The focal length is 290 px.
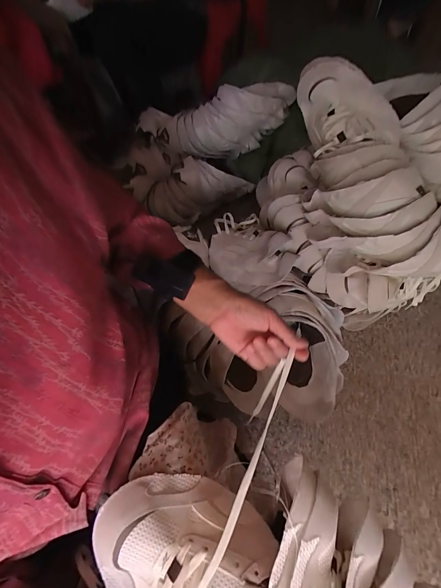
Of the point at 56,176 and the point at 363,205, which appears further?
the point at 363,205

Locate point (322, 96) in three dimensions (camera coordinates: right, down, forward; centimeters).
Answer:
(18.1, -34.8, 51.5)

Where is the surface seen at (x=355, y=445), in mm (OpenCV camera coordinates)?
(339, 379, 729)

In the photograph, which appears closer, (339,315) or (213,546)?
(213,546)

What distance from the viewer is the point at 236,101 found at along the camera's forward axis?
2.535 ft

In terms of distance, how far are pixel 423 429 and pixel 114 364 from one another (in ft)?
2.74

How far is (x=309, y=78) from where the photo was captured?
532mm

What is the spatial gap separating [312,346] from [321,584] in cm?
39.4

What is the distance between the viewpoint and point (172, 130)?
903mm

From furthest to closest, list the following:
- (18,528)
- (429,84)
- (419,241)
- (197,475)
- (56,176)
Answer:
(429,84) > (419,241) > (197,475) > (18,528) > (56,176)

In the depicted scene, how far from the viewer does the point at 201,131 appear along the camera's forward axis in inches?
33.88

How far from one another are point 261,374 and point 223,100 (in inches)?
28.71

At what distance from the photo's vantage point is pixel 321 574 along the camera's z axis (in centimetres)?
29.9

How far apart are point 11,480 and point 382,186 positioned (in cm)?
59.1

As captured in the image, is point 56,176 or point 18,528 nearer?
point 56,176

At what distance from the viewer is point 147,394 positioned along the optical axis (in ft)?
1.25

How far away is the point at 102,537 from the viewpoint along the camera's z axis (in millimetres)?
297

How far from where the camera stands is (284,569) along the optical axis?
28.5 centimetres

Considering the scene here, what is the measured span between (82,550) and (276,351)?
36.6 centimetres

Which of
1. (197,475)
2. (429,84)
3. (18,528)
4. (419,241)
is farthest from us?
(429,84)

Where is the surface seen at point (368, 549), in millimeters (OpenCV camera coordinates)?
(155, 268, 305)

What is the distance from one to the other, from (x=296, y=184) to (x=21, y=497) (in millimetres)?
704

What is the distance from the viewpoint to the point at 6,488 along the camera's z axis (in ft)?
0.68
